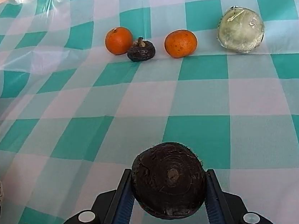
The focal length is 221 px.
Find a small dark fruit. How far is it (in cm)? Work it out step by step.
Location: (141, 51)
Endpoints: (133, 62), (150, 41)
Size in the image = √((150 - 133)² + (62 - 41)²) = 27 px
Actual size ≈ 3.6 cm
Depth = focal length × actual size / size in the image = 221 × 3.6 / 27 = 29.5 cm
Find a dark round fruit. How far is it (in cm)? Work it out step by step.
Location: (169, 187)
Endpoints: (131, 182), (206, 179)
Size in the image = √((206 - 131)² + (182 - 179)²) = 75 px
Actual size ≈ 3.9 cm
Depth = focal length × actual size / size in the image = 221 × 3.9 / 75 = 11.5 cm
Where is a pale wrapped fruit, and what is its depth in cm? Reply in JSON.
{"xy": [241, 35], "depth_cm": 24.8}
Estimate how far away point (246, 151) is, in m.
0.163
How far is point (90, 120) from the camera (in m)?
0.227
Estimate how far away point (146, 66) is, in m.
0.282
